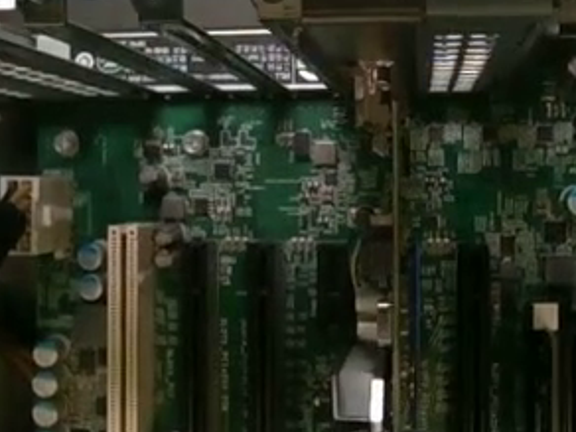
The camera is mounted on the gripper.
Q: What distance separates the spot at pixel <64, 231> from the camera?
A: 24.3 cm
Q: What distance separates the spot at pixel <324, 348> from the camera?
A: 23.6 cm
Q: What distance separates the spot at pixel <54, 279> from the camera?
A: 25.0 cm
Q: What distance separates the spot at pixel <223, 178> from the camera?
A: 24.0 cm
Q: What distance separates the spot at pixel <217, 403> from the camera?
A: 24.2 cm
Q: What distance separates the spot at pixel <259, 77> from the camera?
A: 20.5 cm
